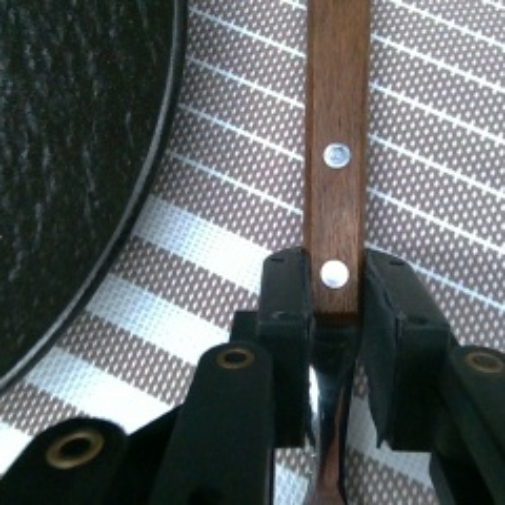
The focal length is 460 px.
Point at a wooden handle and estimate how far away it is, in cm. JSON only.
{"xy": [322, 232], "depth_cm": 8.9}
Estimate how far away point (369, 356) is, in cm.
8.5
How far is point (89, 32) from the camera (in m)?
0.109
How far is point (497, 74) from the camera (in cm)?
11.9
